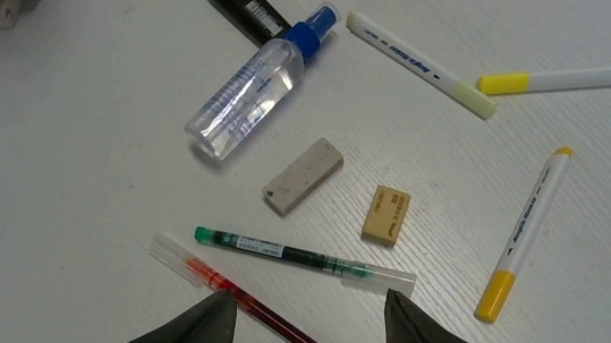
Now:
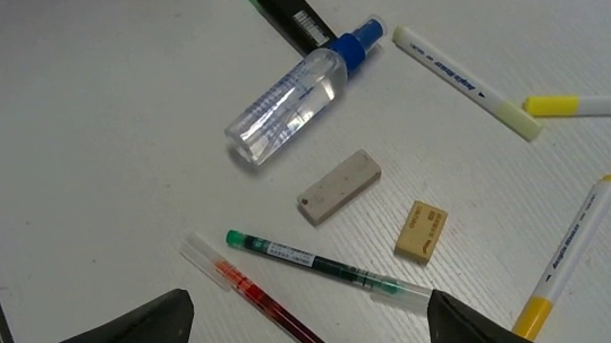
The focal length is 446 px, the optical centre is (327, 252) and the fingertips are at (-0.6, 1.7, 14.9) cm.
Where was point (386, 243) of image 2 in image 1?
[353, 229]
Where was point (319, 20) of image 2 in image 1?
[271, 10]
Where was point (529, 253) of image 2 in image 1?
[491, 228]
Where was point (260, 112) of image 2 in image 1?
[219, 107]
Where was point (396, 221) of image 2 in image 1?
[361, 206]
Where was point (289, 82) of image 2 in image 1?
[246, 74]
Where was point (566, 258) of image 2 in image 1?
[525, 231]
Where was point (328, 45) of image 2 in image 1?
[282, 35]
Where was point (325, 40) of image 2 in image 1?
[279, 29]
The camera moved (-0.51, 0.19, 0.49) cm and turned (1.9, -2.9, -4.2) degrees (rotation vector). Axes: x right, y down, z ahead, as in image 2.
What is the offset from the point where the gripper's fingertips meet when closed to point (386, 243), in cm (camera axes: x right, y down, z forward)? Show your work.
In image 1: (353, 229)
Lens distortion: small
Without the rotation = (353, 229) rotated by (-1.9, 2.9, 4.2) degrees = (377, 247)
Shift in x = 377 - 386 = -9 px, too small to triangulate
Depth ≈ 27.9 cm
Right of the camera = (x - centre x) * depth / focal length = (386 - 327) * 27.9 / 446 = 3.7 cm
Down from the camera = (y - centre y) * depth / focal length = (243 - 252) * 27.9 / 446 = -0.6 cm
Offset = (right, down, depth) - fingertips = (3.7, -0.6, 27.9) - (-0.6, 1.7, 14.9) = (4.3, -2.3, 13.0) cm
Between the fingers? no
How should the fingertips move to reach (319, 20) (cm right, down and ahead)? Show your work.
In image 1: (271, 10)
Lens distortion: small
Without the rotation = (271, 10) rotated by (-1.9, 2.9, 4.2) degrees = (311, 27)
Shift in x = 311 - 319 = -8 px, too small to triangulate
Depth ≈ 31.6 cm
Right of the camera ≈ -0.6 cm
Down from the camera ≈ -16.6 cm
Offset = (right, down, depth) - fingertips = (-0.6, -16.6, 31.6) - (-0.6, 1.7, 14.9) = (0.0, -18.3, 16.7) cm
Between the fingers? no
